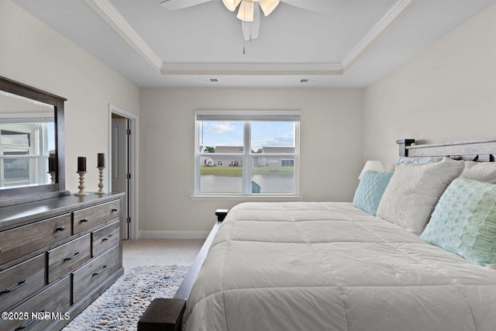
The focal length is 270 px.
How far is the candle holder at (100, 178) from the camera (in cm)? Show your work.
Edge pixels: (100, 166), (100, 194)
Real size ≈ 28.3 cm
Size in the image = 194 - 166 = 28 px
Distance from the camera = focal length * real size / size in the image = 270 * 28.3 / 28 = 272.9 cm
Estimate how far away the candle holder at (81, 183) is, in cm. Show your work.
Edge pixels: (80, 171), (80, 196)
Real size ≈ 23.3 cm
Size in the image = 196 - 171 = 25 px
Distance from the camera = focal length * real size / size in the image = 270 * 23.3 / 25 = 251.6 cm
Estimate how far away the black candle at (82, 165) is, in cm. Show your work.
Edge pixels: (81, 156), (81, 171)
Real size ≈ 14.2 cm
Size in the image = 171 - 156 = 15 px
Distance from the camera = focal length * real size / size in the image = 270 * 14.2 / 15 = 255.6 cm
